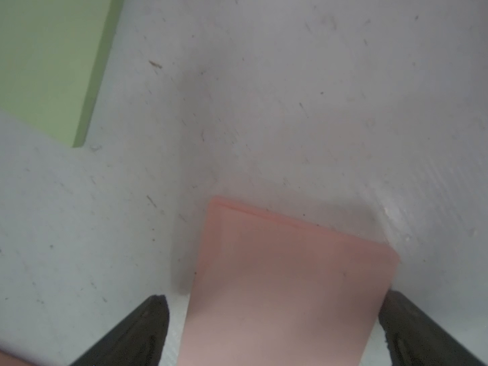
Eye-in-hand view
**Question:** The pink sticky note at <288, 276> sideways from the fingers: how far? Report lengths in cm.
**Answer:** right: 1

